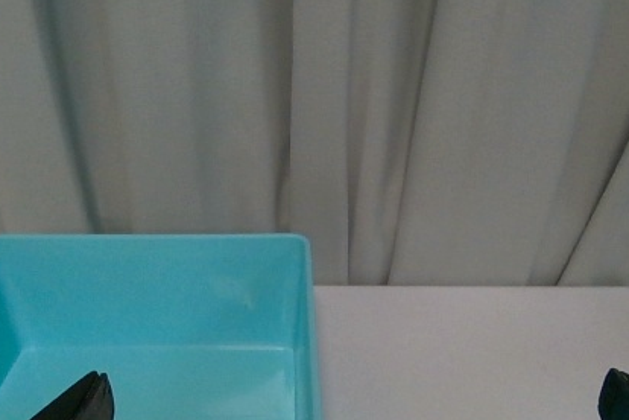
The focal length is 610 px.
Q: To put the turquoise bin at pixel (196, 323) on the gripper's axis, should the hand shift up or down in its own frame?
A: down
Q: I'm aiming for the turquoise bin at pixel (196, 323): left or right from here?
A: left
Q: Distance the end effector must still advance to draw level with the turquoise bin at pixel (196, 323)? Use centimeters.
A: 30.6
